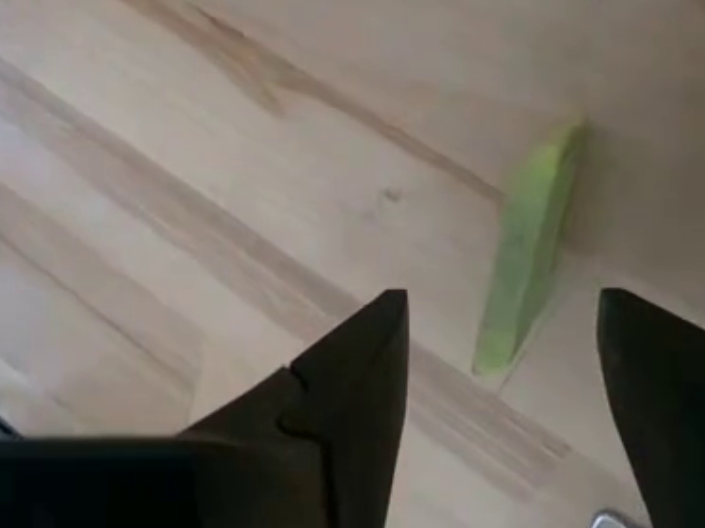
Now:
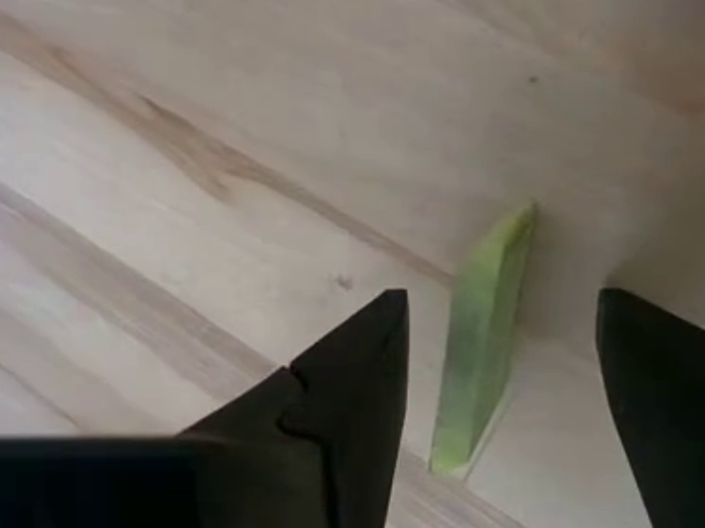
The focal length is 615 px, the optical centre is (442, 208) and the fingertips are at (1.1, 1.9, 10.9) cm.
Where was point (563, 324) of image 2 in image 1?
[608, 242]
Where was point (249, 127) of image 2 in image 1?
[303, 40]
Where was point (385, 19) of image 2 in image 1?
out of view
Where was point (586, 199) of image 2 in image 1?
[638, 114]
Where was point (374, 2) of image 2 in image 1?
out of view
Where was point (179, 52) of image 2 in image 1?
out of view
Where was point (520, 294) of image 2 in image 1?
[567, 211]
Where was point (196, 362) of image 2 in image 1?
[241, 273]
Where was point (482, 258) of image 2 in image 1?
[530, 175]
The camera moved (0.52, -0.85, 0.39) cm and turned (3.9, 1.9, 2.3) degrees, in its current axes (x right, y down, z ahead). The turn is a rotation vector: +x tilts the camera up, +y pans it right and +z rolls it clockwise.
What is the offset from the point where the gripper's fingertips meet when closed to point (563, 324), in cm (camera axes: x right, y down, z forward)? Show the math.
In image 1: (608, 242)
Lens distortion: small
Corrected for the turn = (608, 242) rotated by (-3.9, -1.9, -2.3) degrees = (589, 277)
Shift in y = 277 - 324 = -47 px
Pixels from centre = 277 - 208 = 69 px
Depth = (focal length · move down - pixels from centre · move ahead) / shift = (615 · (-0.85) - 69 · 0.39) / (-47) = (-522.75 - 26.91) / (-47) = -549.66 / (-47) = 11.7 cm
Right of the camera = (x - centre x) · depth / focal length = (563 - 442) · 11.7 / 615 = 2.3 cm
Down from the camera = (y - centre y) · depth / focal length = (324 - 208) · 11.7 / 615 = 2.2 cm
From the fingertips = (right, down, depth) - fingertips = (2.3, 2.2, 11.7) - (1.1, 1.9, 10.9) = (1.2, 0.3, 0.8) cm
Between the fingers? maybe
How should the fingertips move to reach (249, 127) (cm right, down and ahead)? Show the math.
In image 1: (303, 40)
Lens distortion: small
Corrected for the turn = (303, 40) rotated by (-3.9, -1.9, -2.3) degrees = (278, 89)
Shift in y = 89 - 127 = -38 px
Pixels from centre = 89 - 208 = -119 px
Depth = (focal length · move down - pixels from centre · move ahead) / shift = (615 · (-0.85) - (-119) · 0.39) / (-38) = (-522.75 - (-46.41)) / (-38) = -476.34 / (-38) = 12.5 cm
Right of the camera = (x - centre x) · depth / focal length = (249 - 442) · 12.5 / 615 = -3.9 cm
Down from the camera = (y - centre y) · depth / focal length = (127 - 208) · 12.5 / 615 = -1.6 cm
From the fingertips = (right, down, depth) - fingertips = (-3.9, -1.6, 12.5) - (1.1, 1.9, 10.9) = (-5.0, -3.5, 1.6) cm
Between the fingers? no
